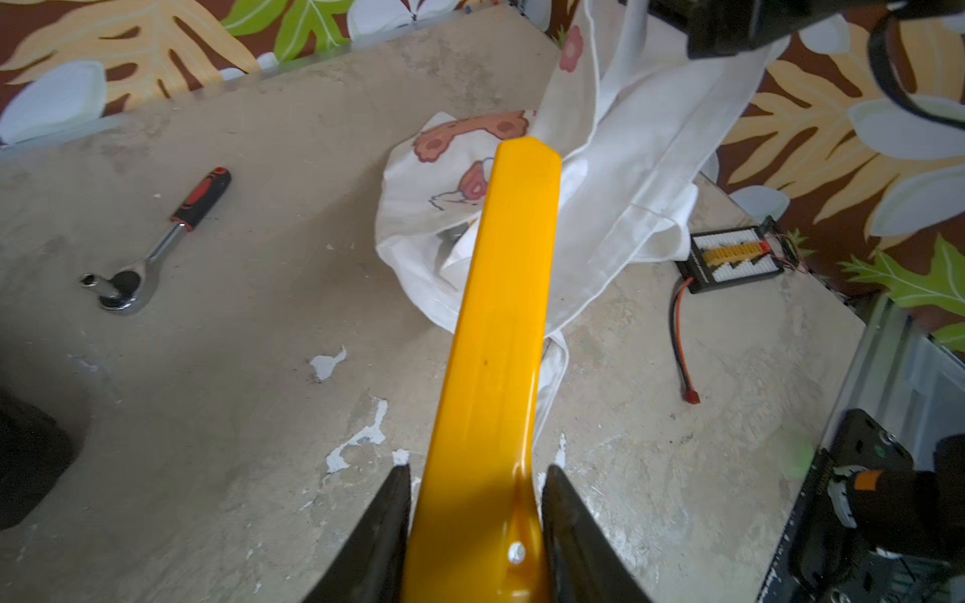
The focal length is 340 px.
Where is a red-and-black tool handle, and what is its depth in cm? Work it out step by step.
Location: (209, 191)
Edges: (181, 223), (227, 169)
Size in the image = √((227 − 181)² + (223 − 169)²) = 71 px
Physical size ≈ 6.3 cm
Distance from the camera = focal length × physical size / size in the image = 340 × 6.3 / 71 = 30.2 cm
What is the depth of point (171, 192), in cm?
32.6
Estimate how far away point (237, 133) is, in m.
0.368
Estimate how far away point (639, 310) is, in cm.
38.0
